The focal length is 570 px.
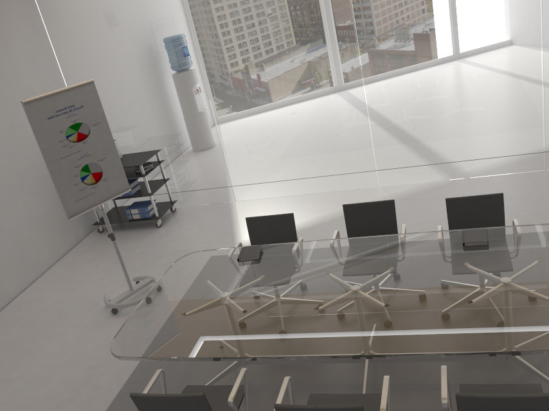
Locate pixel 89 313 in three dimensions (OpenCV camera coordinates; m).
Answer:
(-1.80, 1.05, 5.57)

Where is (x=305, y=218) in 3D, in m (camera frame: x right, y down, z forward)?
(0.36, 0.14, 6.54)

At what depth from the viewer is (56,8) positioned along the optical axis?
22.9ft

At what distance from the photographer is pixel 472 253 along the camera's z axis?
12.0 ft

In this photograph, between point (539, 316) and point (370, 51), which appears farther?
point (370, 51)

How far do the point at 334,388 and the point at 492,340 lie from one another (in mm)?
1326

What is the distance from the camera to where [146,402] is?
2967mm

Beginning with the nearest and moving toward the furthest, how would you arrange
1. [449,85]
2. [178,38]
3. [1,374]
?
1. [1,374]
2. [449,85]
3. [178,38]

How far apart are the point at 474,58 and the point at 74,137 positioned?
4110mm

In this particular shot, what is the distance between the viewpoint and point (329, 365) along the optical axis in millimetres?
4064

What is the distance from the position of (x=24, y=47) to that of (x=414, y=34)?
4454mm

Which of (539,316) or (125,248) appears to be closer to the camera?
(539,316)

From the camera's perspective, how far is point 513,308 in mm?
3046

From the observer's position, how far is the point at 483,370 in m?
3.67

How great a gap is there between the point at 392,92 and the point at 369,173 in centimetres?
103

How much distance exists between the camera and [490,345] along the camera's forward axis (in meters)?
2.82

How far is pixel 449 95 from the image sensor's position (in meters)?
6.26

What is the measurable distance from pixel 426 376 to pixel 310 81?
3.88m

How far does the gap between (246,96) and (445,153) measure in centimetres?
244

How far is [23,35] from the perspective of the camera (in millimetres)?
6781

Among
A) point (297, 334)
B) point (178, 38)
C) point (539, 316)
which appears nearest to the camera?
point (539, 316)

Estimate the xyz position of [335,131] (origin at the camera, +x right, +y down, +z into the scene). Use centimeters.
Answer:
(73, -88, 676)

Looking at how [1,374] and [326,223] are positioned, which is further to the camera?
[326,223]
